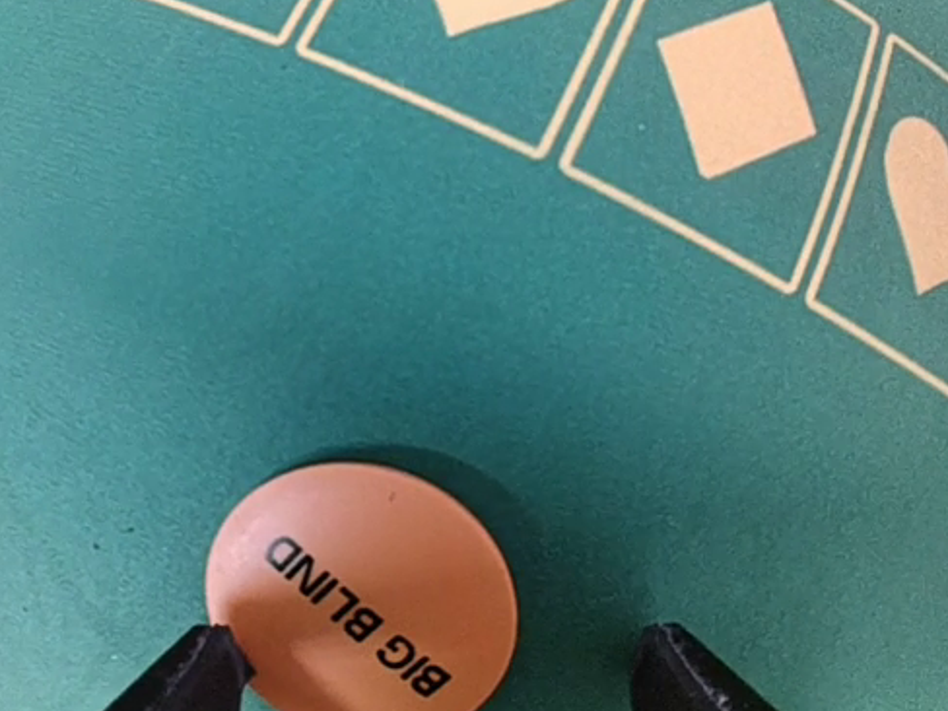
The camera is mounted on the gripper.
What is the two-direction offset between the gripper axis and the orange button in cm?

left 1.1, up 1.6

How far back from the lens is the orange button in cm? Number only.

8.8

